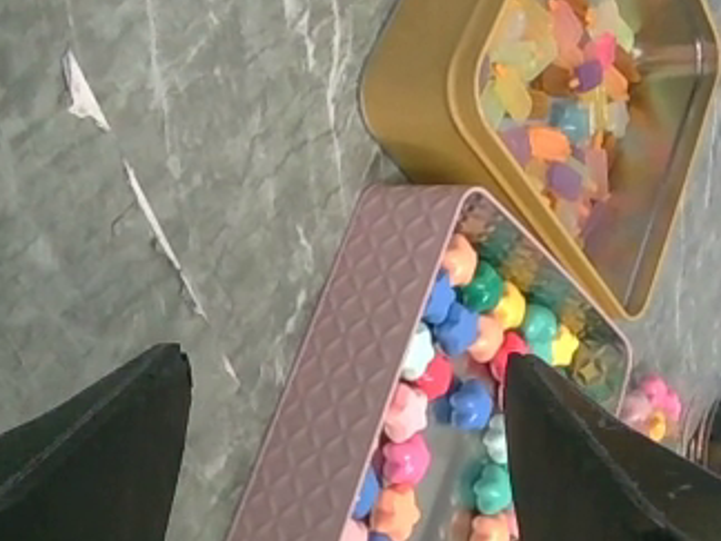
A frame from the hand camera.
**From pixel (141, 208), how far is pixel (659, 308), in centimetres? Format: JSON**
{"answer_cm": 40.5}

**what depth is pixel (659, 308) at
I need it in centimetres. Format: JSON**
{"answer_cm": 57.8}

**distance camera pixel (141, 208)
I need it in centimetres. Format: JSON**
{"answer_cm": 28.1}

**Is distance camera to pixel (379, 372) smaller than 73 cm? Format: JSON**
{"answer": true}

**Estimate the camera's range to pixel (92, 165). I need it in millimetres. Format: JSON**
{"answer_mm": 267}

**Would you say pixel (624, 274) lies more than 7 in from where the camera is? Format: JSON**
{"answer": true}

